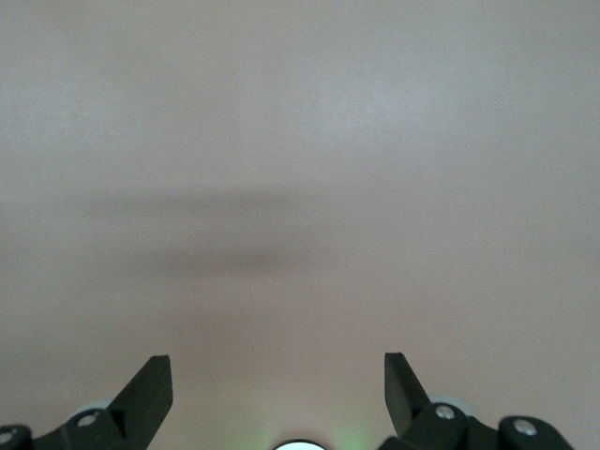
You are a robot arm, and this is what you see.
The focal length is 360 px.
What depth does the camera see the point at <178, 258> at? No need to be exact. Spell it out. sixty-four centimetres
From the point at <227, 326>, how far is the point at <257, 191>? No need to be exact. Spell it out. twenty-six centimetres
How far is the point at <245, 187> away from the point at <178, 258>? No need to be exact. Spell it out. eighteen centimetres
